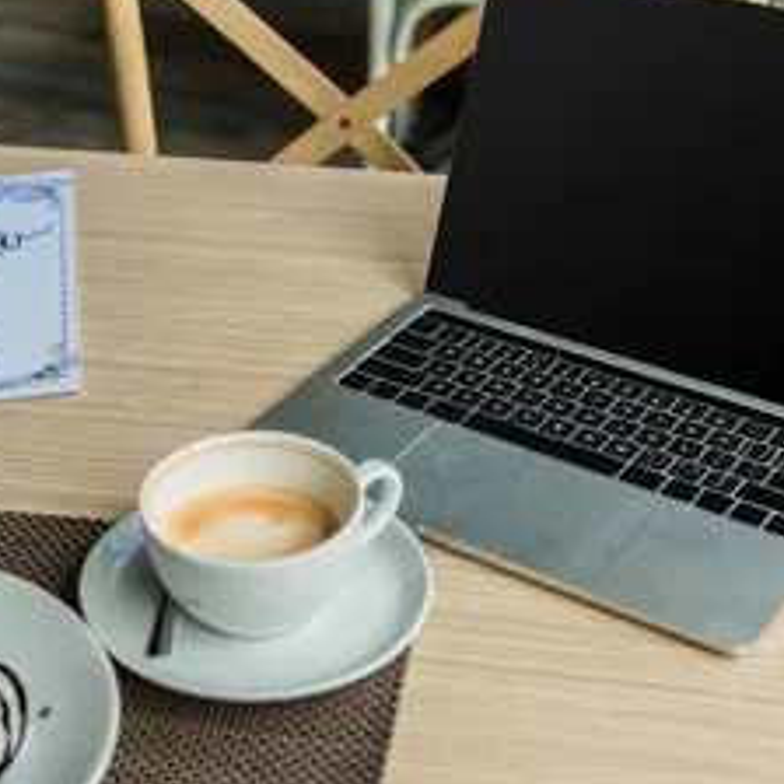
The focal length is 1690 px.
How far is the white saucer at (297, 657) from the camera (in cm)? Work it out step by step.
Edge pixels: (78, 598), (430, 611)
Real size ≈ 15.9 cm
Apparent size = √((430 − 78)² + (611 − 598)²) = 352 px
Depth = focal length × real size ÷ apparent size = 1690 × 15.9 ÷ 352 = 76.3 cm
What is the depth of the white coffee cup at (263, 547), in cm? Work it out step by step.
Edge pixels: (136, 501), (402, 501)
Real size ≈ 12.2 cm
Apparent size = 402 − 136 = 266 px
Depth = focal length × real size ÷ apparent size = 1690 × 12.2 ÷ 266 = 77.5 cm
